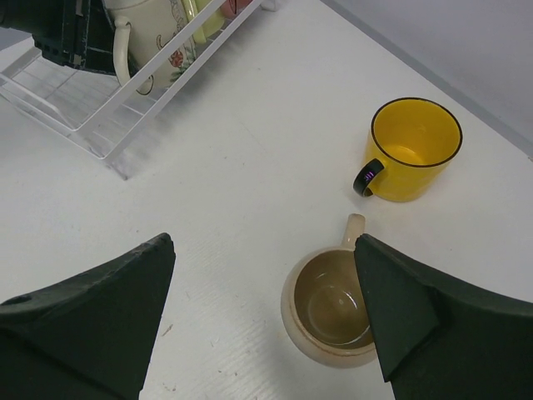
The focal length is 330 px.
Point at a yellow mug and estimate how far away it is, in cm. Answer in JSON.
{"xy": [415, 137], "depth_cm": 38.0}
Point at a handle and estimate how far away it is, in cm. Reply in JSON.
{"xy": [375, 167], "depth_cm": 32.1}
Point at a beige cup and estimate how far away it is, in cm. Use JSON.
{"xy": [325, 317], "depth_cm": 33.0}
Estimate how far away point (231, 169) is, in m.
0.426
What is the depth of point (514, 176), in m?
0.386
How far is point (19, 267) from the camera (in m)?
0.392
